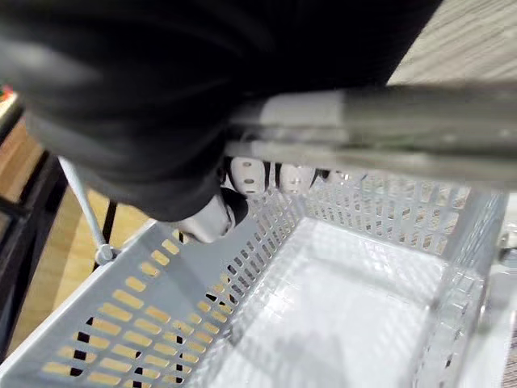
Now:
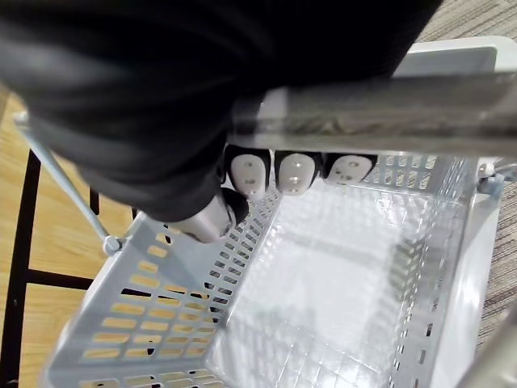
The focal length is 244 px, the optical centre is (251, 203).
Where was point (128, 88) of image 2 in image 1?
on the gripper
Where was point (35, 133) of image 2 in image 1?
on the gripper
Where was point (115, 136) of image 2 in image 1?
on the gripper
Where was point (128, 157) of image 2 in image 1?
on the gripper
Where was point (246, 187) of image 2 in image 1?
on the gripper
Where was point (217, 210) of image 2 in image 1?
on the gripper
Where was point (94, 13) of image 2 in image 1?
on the gripper
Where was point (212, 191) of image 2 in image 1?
on the gripper
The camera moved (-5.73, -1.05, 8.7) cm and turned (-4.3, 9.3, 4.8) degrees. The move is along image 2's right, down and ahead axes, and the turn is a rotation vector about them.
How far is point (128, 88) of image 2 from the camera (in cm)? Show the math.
Match in image 1: it moves with the camera, so can't triangulate
Estimated depth ~ 4.6 cm
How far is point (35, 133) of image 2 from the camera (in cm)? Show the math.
Match in image 1: it moves with the camera, so can't triangulate
Estimated depth ~ 5.6 cm
